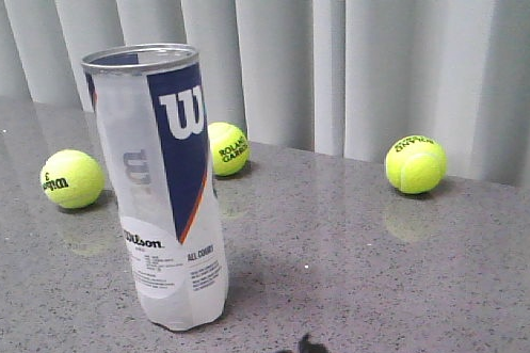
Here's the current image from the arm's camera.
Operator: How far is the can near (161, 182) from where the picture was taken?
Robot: I'd estimate 34.6 cm.
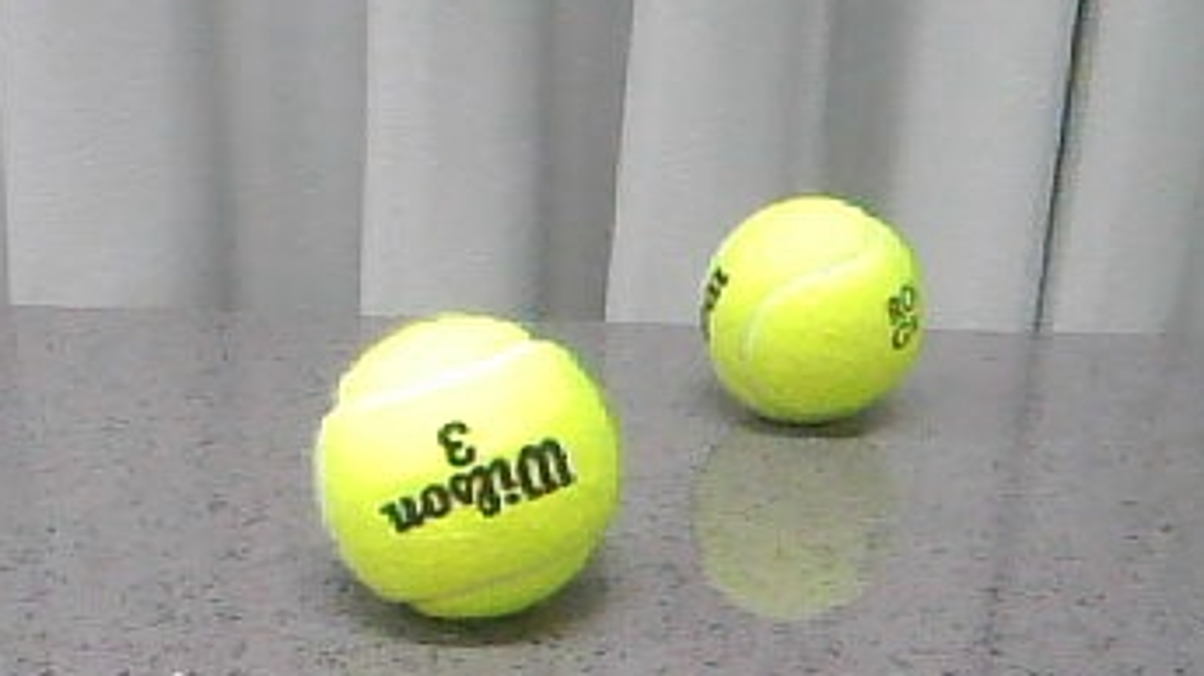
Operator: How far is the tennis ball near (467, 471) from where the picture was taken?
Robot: I'd estimate 36.9 cm.
